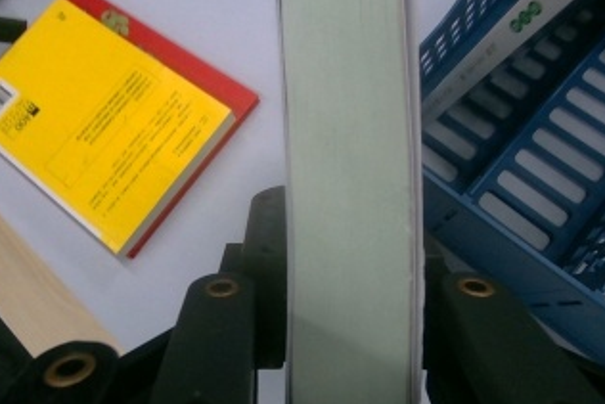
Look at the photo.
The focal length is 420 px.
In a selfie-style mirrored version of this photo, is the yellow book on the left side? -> no
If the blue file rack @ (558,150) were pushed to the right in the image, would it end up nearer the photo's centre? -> no
